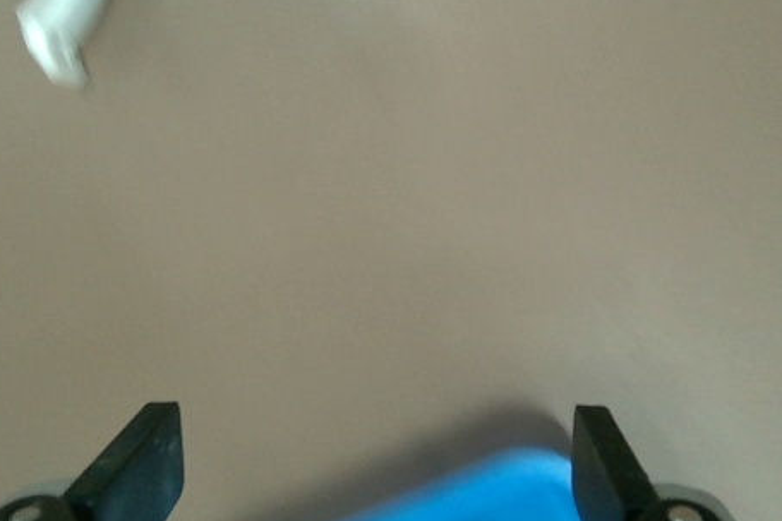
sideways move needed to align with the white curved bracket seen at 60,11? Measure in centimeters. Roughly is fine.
Should be 17 centimeters left.
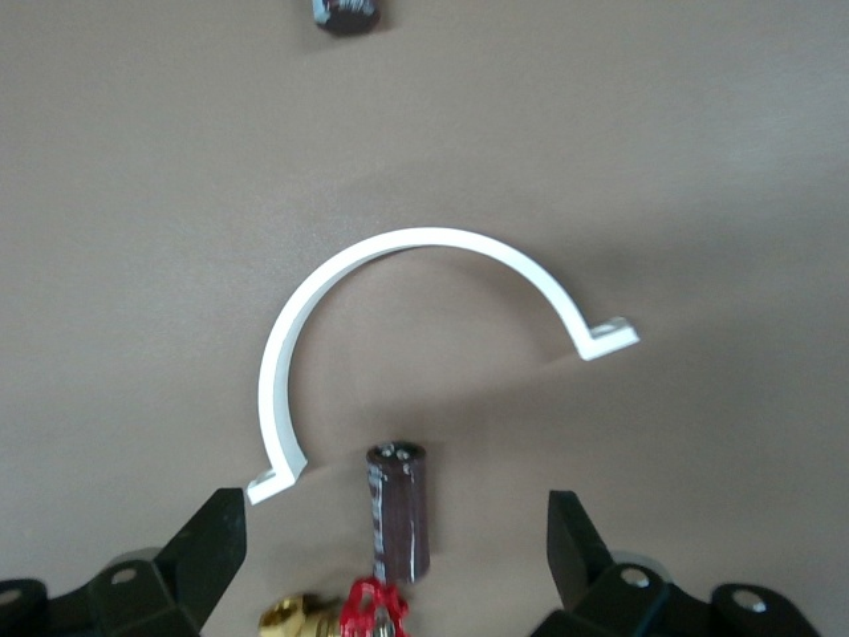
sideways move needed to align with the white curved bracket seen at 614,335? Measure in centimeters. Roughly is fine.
Should be 9 centimeters right.
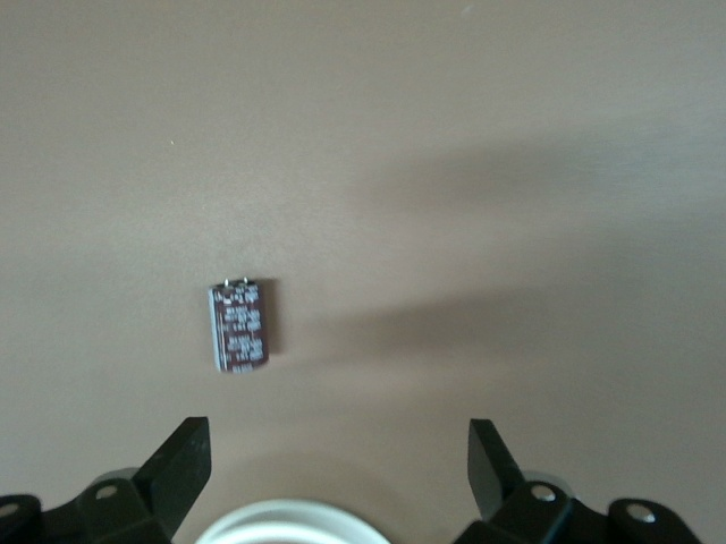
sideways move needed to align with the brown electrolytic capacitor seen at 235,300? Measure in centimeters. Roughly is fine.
Should be 6 centimeters left.
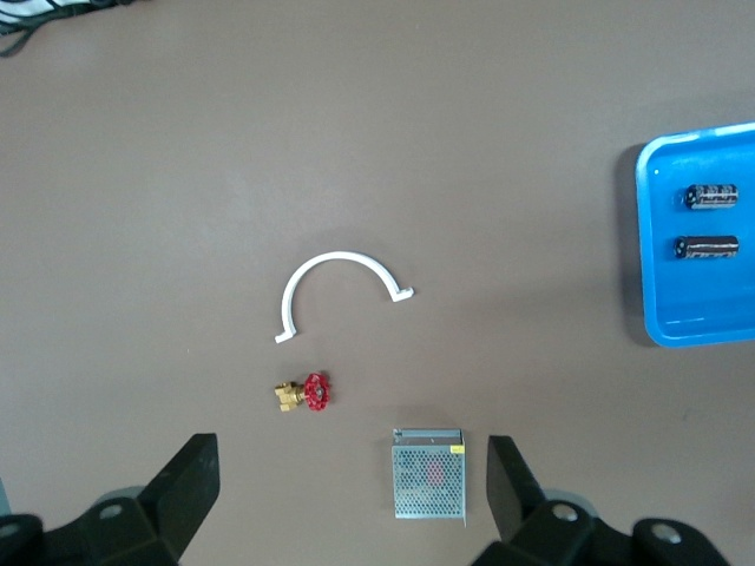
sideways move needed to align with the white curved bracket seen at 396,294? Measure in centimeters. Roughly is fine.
Should be 3 centimeters right.
